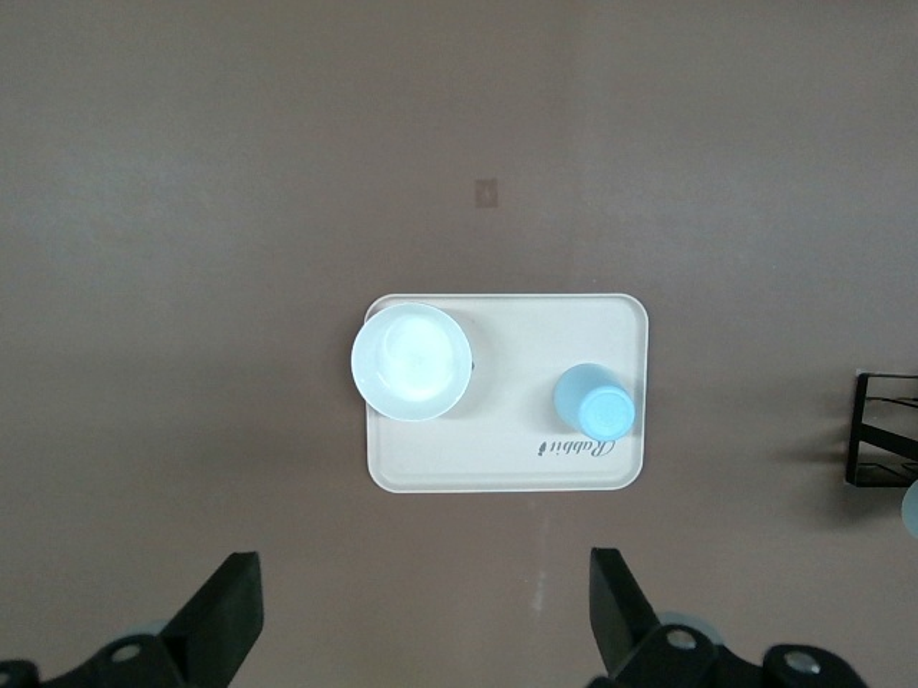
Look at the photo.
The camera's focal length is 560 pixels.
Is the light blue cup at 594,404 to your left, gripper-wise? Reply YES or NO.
NO
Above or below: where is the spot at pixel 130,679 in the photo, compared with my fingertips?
below
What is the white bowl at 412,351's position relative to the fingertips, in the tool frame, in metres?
0.044 left, 0.024 up, 0.420 forward
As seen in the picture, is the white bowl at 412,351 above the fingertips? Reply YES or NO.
YES
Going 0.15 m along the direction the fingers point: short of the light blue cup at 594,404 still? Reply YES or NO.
YES
